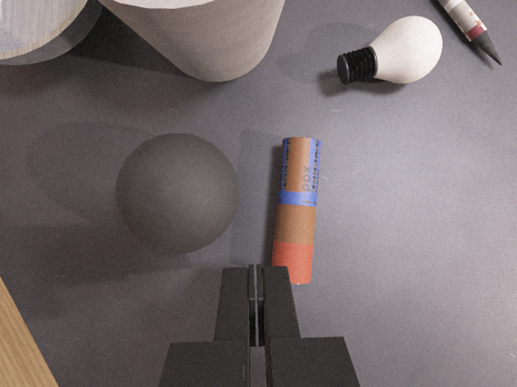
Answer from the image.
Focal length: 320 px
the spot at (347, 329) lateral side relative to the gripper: Right.
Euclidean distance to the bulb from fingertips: 11.4 centimeters.
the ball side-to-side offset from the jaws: Left: 2.7 centimeters.
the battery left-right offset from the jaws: Right: 1.9 centimeters.
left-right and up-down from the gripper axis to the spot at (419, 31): Right: 6.9 centimeters and up: 9.2 centimeters.
